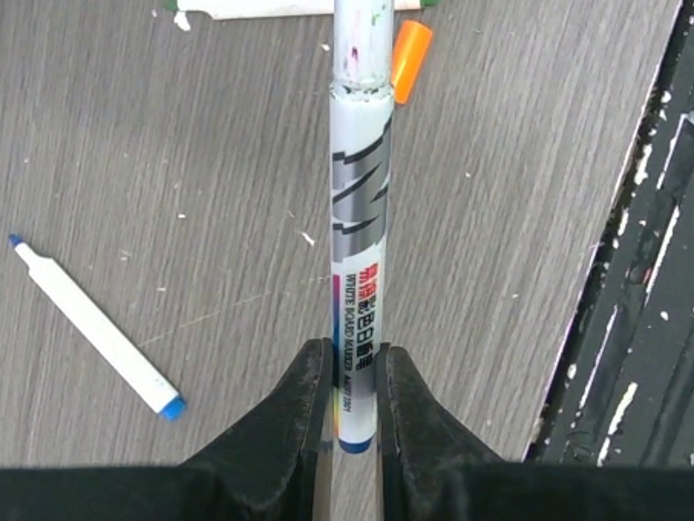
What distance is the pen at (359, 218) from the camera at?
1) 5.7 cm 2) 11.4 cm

2

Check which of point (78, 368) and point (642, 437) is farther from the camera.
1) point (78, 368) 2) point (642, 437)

1

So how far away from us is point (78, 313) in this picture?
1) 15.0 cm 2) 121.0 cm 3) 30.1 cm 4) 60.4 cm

3

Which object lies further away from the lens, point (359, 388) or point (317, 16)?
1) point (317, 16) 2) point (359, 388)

1

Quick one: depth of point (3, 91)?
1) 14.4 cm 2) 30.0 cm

2

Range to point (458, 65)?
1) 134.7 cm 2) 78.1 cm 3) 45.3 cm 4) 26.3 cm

4

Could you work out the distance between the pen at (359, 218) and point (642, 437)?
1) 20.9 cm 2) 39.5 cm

1

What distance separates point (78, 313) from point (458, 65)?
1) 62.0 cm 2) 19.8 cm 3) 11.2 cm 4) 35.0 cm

2

